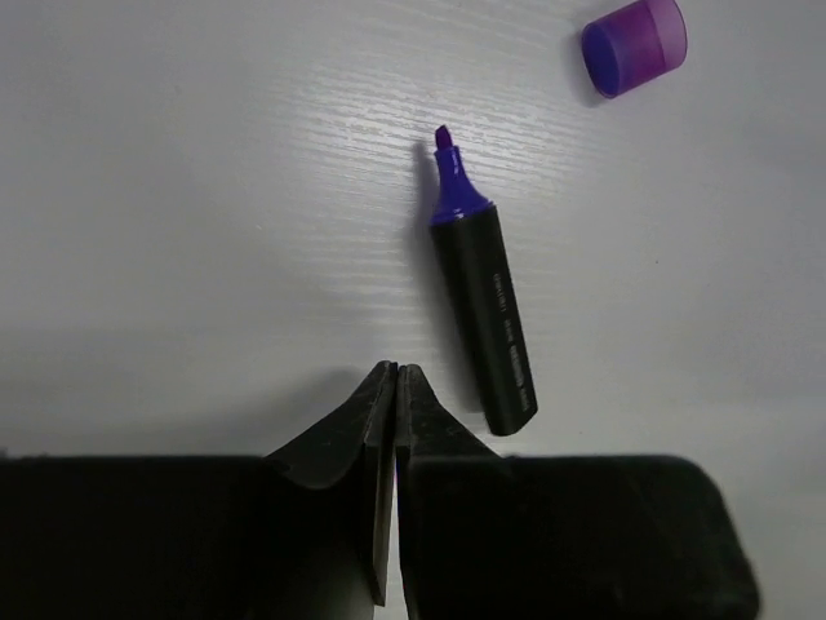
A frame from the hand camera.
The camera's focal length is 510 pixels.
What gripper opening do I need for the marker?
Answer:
0.8 inches.
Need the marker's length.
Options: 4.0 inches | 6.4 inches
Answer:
4.0 inches
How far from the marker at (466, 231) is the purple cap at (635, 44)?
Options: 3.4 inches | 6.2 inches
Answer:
3.4 inches
